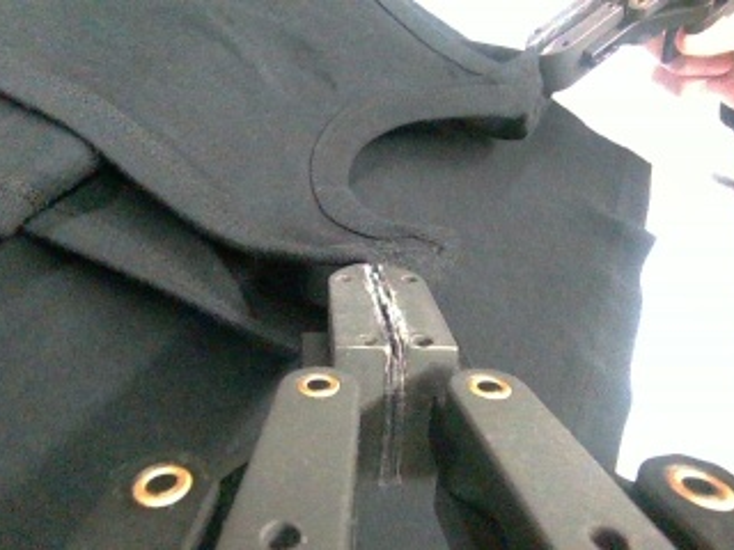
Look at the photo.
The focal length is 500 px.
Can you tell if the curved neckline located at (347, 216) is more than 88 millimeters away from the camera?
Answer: Yes.
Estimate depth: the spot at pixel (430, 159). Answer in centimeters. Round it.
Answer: The z-distance from the camera to the spot at pixel (430, 159) is 24 centimeters.
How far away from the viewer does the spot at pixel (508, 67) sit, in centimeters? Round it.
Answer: The range from the camera to the spot at pixel (508, 67) is 24 centimeters.
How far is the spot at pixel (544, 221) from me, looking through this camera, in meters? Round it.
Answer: In camera coordinates, the spot at pixel (544, 221) has a depth of 0.25 meters.
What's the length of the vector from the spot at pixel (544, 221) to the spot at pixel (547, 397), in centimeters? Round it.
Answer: The spot at pixel (544, 221) and the spot at pixel (547, 397) sit about 10 centimeters from each other.
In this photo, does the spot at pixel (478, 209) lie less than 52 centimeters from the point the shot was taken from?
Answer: Yes.
